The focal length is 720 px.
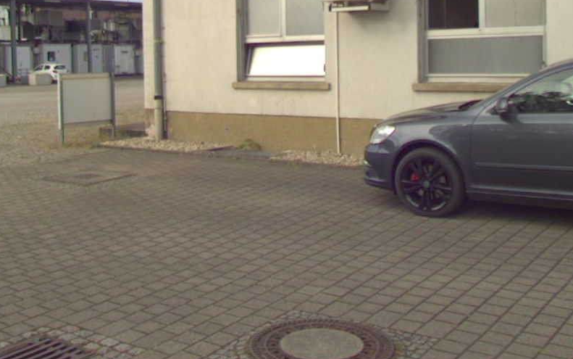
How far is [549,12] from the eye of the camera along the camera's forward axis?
870 cm

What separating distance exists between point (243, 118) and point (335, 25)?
2178 millimetres

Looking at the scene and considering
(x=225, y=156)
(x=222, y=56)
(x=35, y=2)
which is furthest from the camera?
(x=35, y=2)

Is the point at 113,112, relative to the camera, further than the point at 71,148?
Yes

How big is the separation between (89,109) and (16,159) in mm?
2254

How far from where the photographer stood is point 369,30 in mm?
9941

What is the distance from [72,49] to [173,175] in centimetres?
5777

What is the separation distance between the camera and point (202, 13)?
11540 mm

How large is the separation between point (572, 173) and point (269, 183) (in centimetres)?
365

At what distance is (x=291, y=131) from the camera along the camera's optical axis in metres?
10.9

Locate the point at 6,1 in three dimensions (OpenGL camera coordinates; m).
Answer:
(-22.13, 13.45, -54.25)

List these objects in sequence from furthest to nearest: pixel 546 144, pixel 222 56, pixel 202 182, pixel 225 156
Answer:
pixel 222 56
pixel 225 156
pixel 202 182
pixel 546 144

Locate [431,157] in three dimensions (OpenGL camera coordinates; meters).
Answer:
(1.30, 0.21, -6.70)

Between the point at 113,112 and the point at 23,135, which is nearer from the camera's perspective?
the point at 113,112

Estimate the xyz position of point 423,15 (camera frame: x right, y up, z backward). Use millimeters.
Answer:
(1812, 2110, -9580)

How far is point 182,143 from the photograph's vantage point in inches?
478

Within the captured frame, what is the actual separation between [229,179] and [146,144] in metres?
3.81

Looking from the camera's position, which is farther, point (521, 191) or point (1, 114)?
point (1, 114)

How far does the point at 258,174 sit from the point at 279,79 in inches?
88.8

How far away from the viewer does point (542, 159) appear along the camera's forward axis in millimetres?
6138

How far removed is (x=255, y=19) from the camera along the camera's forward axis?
36.7 ft

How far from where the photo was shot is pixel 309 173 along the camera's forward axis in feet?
30.5

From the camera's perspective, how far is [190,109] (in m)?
11.9
